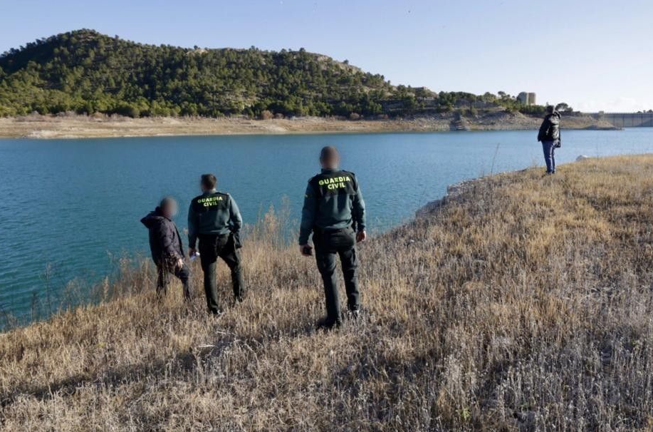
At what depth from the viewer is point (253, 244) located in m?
9.91

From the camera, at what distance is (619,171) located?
12.8 m

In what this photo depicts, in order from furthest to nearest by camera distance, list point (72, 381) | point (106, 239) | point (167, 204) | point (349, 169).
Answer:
point (349, 169)
point (106, 239)
point (167, 204)
point (72, 381)

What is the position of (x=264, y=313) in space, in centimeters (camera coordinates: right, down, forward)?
(-78, 122, 530)

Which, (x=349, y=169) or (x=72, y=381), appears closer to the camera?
(x=72, y=381)

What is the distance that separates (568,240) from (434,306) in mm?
3331

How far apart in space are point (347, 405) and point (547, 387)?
4.90 feet

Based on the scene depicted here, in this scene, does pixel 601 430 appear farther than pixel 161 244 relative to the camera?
No

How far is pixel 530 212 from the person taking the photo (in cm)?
915

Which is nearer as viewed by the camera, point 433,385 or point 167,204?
point 433,385

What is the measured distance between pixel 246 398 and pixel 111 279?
8.05m

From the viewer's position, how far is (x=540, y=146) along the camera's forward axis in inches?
2033

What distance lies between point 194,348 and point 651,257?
249 inches

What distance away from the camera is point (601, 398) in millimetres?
2990

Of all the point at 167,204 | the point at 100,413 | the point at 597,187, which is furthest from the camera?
the point at 597,187

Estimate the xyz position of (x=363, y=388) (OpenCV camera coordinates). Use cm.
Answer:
(30, 140, 342)

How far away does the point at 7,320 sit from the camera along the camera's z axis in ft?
24.9

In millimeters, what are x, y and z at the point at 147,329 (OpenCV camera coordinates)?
(-2207, 1403, 5189)

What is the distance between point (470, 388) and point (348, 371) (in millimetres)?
1042

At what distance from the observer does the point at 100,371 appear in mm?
4041

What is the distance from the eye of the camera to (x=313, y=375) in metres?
3.70

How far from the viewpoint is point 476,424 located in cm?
296

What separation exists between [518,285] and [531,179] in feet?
29.6
